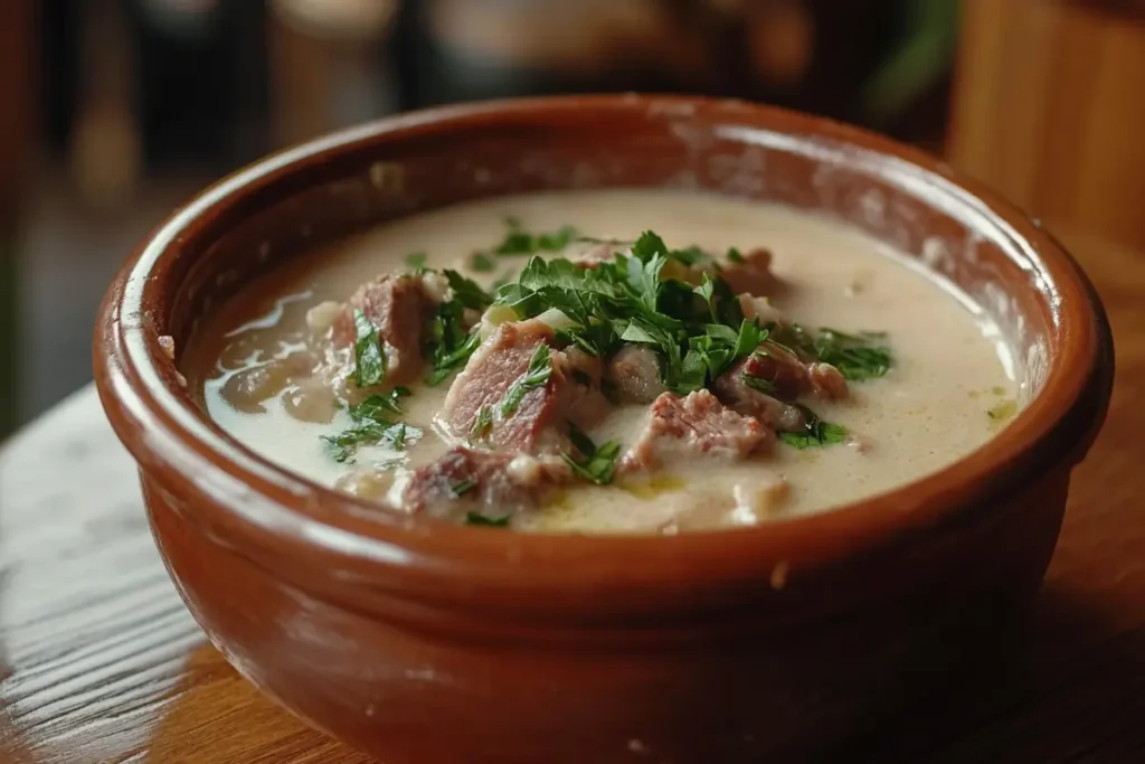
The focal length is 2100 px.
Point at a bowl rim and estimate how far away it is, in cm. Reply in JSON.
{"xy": [582, 562], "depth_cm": 27.8}
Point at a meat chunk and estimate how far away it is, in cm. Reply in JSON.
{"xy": [522, 392], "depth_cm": 33.8}
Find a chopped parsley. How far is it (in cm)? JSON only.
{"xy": [370, 437], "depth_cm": 34.9}
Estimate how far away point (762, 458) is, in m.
0.340
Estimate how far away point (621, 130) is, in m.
0.439
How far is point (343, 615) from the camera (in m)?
0.294
